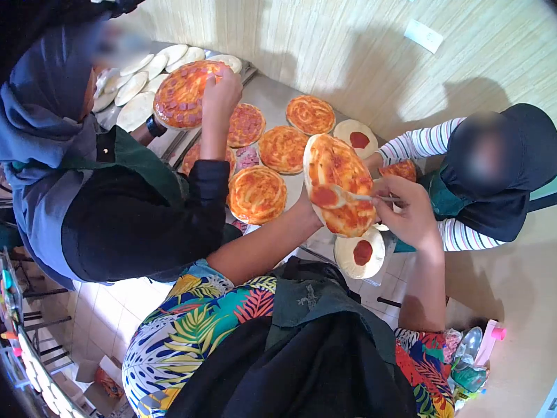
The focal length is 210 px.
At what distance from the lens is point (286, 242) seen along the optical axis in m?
0.34

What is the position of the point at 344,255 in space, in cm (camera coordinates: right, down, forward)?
(22.5, 15.7, 69.3)

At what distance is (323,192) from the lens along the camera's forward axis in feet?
1.00

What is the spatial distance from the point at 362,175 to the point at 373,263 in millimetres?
449

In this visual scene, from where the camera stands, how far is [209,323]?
0.603 feet

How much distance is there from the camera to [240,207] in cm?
69.4

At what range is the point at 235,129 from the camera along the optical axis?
75.9 centimetres

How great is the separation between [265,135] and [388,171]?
1.718ft

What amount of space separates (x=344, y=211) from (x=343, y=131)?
565 millimetres

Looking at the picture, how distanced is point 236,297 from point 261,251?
104mm

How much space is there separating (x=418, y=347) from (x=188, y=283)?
0.37m

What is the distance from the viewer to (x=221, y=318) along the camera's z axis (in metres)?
0.19

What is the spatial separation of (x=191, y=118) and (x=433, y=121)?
1004 millimetres

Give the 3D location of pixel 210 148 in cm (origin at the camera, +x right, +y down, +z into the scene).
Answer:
(-11.3, -10.0, 32.9)

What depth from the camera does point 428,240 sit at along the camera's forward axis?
0.766 feet

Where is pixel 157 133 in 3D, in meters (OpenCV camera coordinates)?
(-0.306, -0.191, 0.451)

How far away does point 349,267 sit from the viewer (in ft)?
2.29

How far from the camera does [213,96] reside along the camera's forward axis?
1.025ft
